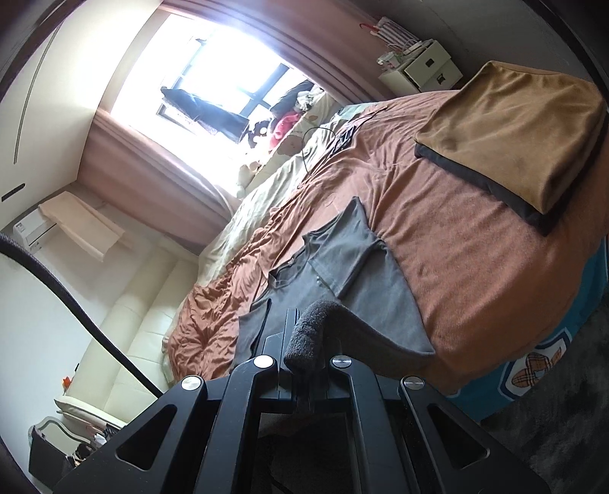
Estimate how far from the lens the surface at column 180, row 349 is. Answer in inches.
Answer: Close to 42.9 in.
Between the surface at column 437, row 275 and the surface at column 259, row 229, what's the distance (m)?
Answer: Approximately 1.042 m.
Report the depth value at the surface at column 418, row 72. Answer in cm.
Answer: It's about 94.8 cm away.
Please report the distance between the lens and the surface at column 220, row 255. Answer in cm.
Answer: Close to 160.8 cm.
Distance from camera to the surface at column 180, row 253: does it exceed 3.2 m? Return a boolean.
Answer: false
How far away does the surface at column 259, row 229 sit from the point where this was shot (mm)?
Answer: 1204 mm from the camera.
